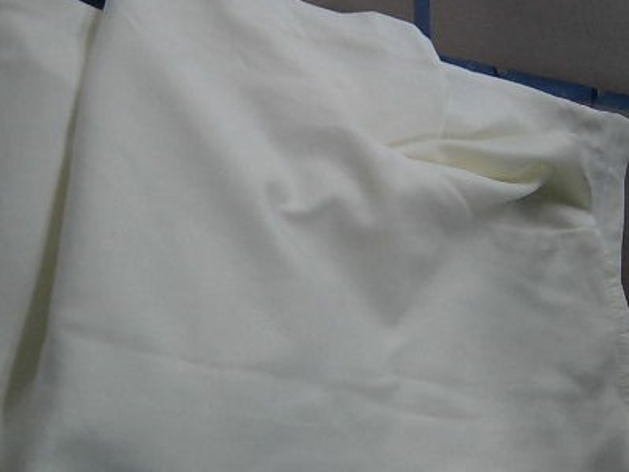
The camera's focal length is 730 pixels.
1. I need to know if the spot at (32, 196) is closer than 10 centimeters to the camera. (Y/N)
N.
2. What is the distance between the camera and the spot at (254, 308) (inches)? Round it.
Estimated at 11 inches.
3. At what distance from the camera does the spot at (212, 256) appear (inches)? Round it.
Around 11 inches.
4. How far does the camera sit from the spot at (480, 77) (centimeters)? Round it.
Approximately 37 centimeters.
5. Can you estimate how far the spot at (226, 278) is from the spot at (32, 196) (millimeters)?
About 74 millimeters.
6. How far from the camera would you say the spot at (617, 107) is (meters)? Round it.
It's 0.44 meters away.
